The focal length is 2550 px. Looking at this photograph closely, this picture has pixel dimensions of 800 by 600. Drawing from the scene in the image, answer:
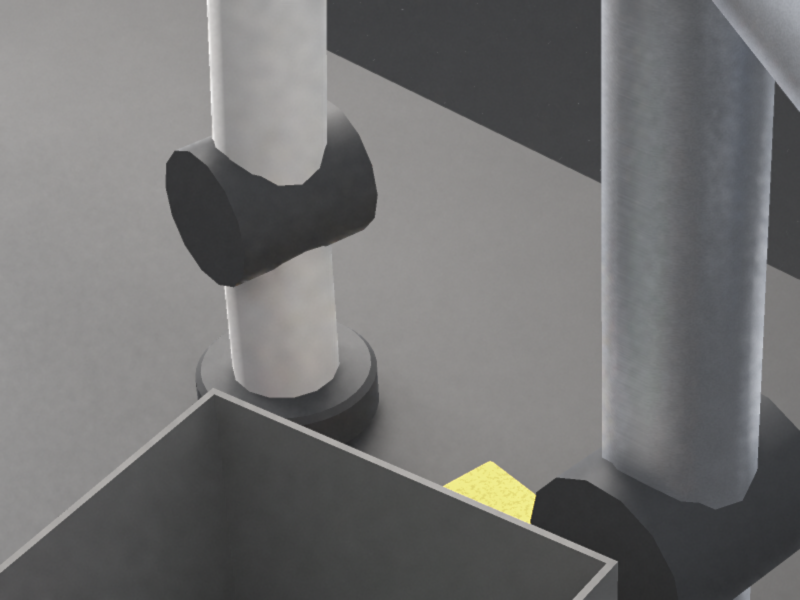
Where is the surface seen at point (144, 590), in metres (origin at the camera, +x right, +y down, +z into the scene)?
(-0.140, 0.160, 1.403)

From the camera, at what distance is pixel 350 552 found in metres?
1.397

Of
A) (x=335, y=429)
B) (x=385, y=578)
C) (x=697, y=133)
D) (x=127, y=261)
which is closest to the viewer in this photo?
(x=697, y=133)

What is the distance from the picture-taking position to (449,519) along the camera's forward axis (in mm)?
1331

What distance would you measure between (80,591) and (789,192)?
2.022 m

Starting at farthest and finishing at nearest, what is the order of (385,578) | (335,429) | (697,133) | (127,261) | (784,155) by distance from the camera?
1. (784,155)
2. (127,261)
3. (335,429)
4. (385,578)
5. (697,133)

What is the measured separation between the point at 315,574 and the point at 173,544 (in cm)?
8.2

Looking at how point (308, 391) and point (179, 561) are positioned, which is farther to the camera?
point (308, 391)

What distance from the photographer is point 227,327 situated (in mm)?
1815

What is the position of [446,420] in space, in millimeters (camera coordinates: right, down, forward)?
(31, 81, 1720)

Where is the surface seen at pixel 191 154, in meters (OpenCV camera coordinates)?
(-0.130, -0.091, 1.592)

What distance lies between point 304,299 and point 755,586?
13.39 inches

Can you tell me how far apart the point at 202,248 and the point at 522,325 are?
277mm

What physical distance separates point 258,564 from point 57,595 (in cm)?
15.6

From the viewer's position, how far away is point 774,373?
5.730 ft

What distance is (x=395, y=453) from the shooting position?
1694mm

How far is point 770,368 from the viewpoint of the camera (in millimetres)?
1751

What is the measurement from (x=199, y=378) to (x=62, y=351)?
0.136 metres

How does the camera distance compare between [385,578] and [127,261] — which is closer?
[385,578]

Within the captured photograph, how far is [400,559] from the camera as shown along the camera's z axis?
137.4cm

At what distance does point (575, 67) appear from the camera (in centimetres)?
350.6

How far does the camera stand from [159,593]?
1.417 m
